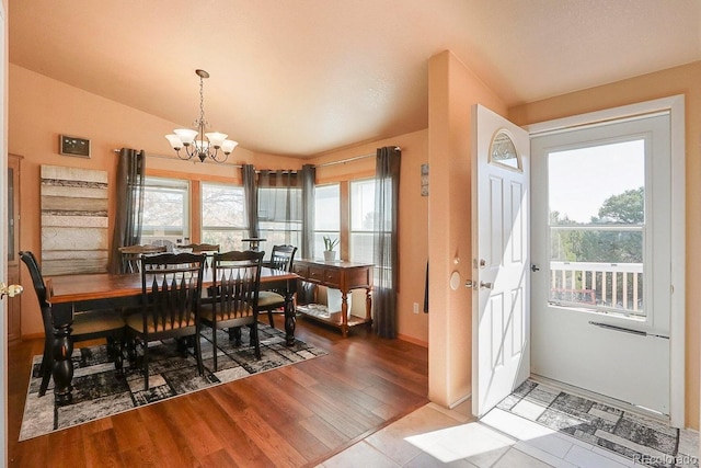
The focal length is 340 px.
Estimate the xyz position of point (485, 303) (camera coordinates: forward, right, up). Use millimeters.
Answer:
(2217, 887, -452)

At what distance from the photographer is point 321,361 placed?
10.3 ft

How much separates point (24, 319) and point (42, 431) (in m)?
2.35

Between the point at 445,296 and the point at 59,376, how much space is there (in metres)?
2.71

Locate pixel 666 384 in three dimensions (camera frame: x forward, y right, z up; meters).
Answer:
(2.18, 2.03, -0.97)

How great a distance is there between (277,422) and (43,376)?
196 cm

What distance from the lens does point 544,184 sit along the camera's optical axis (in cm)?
271

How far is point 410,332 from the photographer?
378 centimetres

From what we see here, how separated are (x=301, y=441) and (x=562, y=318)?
2.13 meters

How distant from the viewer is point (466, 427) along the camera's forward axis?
82.7 inches

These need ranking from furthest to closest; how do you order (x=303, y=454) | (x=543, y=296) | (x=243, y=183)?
(x=243, y=183) > (x=543, y=296) > (x=303, y=454)

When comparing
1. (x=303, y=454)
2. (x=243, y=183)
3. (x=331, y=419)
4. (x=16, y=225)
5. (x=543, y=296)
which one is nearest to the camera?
(x=303, y=454)

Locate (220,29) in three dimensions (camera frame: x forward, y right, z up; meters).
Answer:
(2.46, -0.94, 1.49)

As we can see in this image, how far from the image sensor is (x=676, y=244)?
2080 mm

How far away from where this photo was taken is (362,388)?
262 centimetres

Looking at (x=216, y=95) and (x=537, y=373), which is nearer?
(x=537, y=373)

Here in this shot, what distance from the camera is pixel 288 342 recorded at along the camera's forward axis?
354 centimetres

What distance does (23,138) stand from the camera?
3.63 metres

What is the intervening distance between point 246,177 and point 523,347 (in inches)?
161

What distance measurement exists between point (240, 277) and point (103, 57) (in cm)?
241

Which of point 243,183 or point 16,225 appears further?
point 243,183

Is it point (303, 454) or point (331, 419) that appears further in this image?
point (331, 419)

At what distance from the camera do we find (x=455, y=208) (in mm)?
2369
